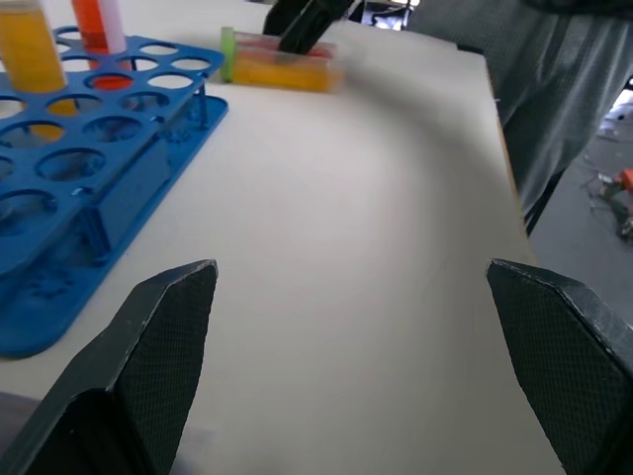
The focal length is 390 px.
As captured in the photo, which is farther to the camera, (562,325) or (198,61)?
(198,61)

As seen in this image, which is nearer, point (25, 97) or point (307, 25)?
point (25, 97)

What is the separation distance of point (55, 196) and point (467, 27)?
63.6 centimetres

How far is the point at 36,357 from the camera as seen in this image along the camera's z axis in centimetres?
15.5

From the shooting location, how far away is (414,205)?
10.49 inches

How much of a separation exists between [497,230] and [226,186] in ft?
0.59

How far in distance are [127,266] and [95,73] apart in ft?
0.46

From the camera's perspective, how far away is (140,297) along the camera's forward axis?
0.07 m

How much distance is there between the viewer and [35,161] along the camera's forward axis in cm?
17.2

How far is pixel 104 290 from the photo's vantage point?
0.599 feet

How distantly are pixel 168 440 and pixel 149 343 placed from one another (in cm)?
1.9

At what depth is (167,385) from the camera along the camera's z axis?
0.231 ft

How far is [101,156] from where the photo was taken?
188mm

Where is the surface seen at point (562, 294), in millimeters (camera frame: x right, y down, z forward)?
(45, 10, 71)

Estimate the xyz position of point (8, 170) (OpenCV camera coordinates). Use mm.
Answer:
(-140, -31, 175)

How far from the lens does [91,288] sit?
0.18 m

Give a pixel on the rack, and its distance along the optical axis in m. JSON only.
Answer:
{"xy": [89, 168], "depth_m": 0.185}

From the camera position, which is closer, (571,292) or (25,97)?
(571,292)
